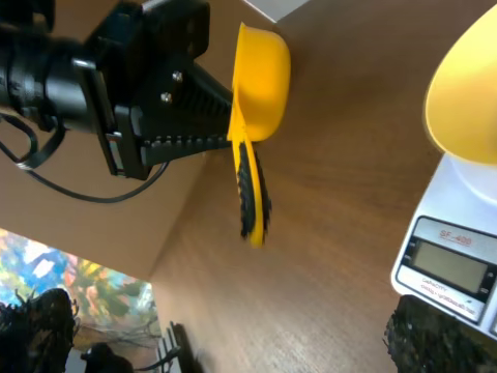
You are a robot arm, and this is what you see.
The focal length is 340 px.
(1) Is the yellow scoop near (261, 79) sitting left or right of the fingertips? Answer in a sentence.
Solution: Pretty sure it's right.
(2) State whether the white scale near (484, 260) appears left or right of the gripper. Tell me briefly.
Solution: Confirmed: right.
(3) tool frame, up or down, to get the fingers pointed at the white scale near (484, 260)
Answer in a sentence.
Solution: You'd move down.
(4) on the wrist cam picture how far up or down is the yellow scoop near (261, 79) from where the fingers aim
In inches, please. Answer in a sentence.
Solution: Shift 1.9 inches up to line up.
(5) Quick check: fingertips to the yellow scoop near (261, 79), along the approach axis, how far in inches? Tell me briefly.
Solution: About 4.2 inches along the axis.
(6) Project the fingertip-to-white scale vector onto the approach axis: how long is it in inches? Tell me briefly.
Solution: About 4.0 inches.
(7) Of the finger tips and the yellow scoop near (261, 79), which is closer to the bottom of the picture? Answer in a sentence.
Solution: The finger tips are nearer the bottom of the picture than the yellow scoop near (261, 79).
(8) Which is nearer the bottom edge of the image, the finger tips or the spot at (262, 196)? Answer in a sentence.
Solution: The finger tips are nearer the bottom of the image than the spot at (262, 196).
